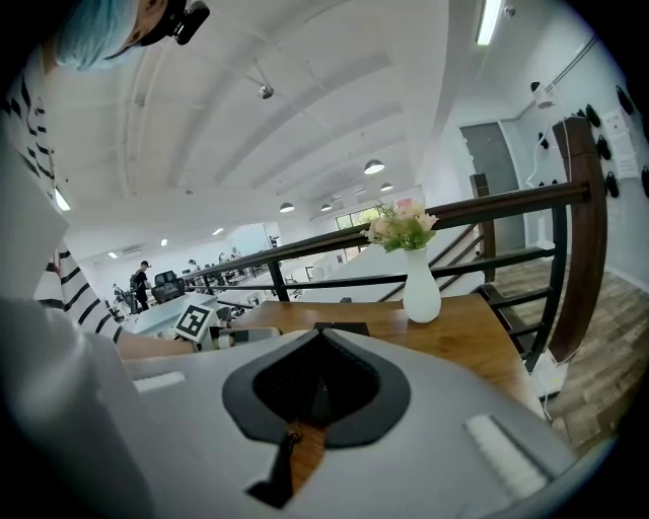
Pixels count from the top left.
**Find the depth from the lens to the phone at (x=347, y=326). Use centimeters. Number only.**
31.9

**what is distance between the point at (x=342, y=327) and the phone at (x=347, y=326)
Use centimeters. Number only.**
1.1

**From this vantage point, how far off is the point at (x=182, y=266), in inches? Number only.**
147.3

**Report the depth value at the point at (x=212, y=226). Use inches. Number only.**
166.6

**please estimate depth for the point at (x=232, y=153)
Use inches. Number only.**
126.9

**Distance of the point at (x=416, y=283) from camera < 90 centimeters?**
Yes

